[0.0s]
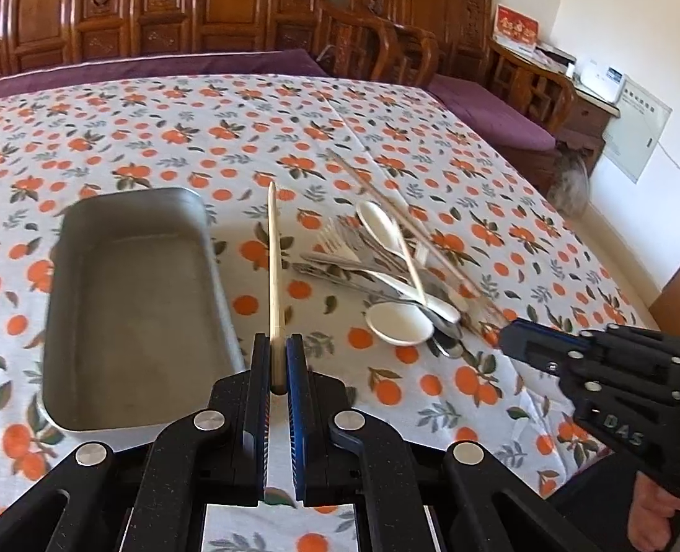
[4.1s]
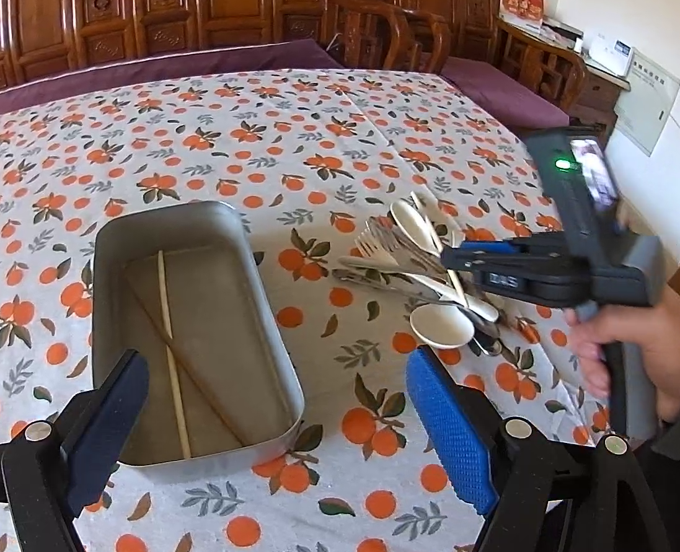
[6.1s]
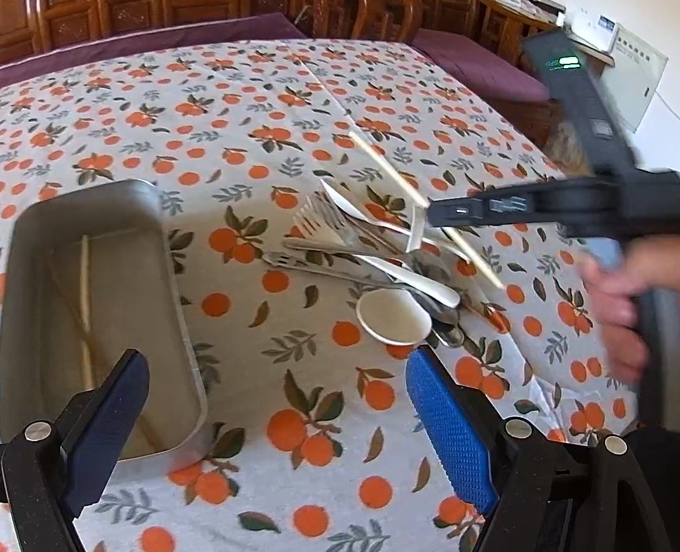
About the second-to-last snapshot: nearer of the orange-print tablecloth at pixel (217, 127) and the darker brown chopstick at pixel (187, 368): darker brown chopstick
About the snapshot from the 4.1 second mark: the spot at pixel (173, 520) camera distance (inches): 7
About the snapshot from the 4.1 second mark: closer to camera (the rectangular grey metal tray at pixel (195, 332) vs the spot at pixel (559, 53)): rectangular grey metal tray at pixel (195, 332)
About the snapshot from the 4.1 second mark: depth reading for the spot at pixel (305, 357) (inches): 11
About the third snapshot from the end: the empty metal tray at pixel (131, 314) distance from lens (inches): 11
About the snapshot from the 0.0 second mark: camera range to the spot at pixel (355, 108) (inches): 26
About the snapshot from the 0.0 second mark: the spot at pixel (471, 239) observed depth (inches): 17
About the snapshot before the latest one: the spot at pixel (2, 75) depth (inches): 32
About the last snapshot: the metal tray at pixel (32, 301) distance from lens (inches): 9
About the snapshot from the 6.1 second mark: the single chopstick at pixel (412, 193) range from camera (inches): 15
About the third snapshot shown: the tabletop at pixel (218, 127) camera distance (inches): 16
